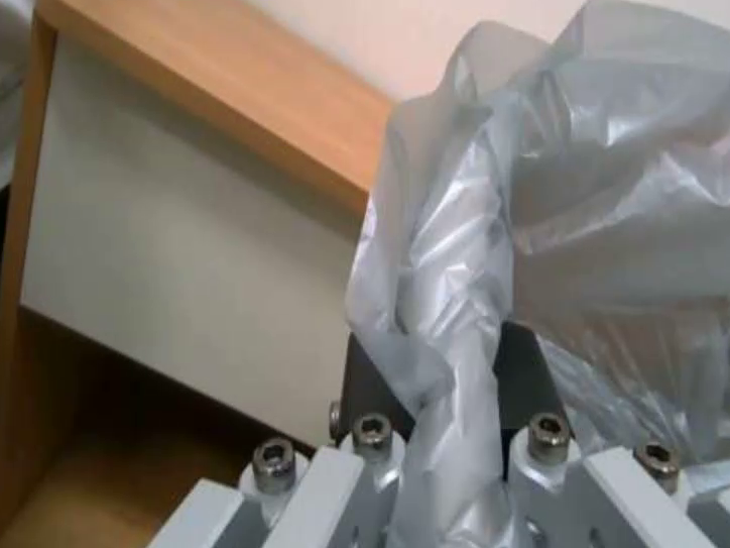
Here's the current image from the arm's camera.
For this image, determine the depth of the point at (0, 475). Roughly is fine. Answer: 41 cm
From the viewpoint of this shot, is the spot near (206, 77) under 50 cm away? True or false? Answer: true
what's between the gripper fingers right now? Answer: Bunched-up translucent plastic
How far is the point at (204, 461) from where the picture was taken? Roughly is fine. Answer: 61 cm
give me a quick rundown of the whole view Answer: The gripper's light grey fingers come in from the bottom, with a crumpled translucent plastic bag bunched up between them and spreading to the right. On the left is a piece of wood-toned furniture with a pale grey panel and an open dark compartment below it. A plain pale surface shows at the top.
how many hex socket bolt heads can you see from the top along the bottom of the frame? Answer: Four
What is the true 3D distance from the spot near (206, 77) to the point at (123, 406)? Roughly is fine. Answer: 42 cm
